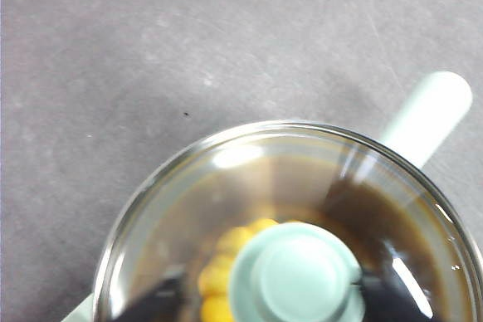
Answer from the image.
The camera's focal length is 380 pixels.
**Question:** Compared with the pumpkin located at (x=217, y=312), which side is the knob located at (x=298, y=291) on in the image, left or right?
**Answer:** right

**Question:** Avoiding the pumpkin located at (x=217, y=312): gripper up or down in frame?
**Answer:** up

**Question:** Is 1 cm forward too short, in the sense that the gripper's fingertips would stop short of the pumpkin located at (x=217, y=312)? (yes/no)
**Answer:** yes

